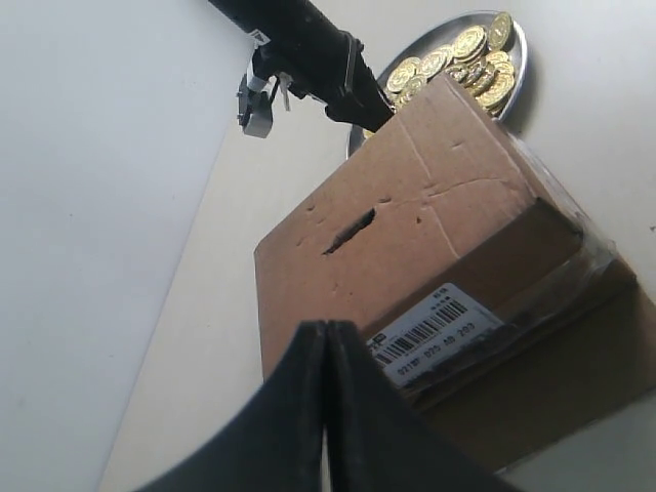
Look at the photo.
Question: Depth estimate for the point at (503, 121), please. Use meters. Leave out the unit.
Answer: 0.409

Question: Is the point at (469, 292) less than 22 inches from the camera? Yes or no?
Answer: Yes.

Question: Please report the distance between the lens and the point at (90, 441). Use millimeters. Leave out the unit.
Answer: 648

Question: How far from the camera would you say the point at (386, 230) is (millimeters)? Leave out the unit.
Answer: 289

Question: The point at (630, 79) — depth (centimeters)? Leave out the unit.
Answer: 34.3

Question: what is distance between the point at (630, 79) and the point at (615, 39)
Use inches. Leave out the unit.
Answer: 1.7

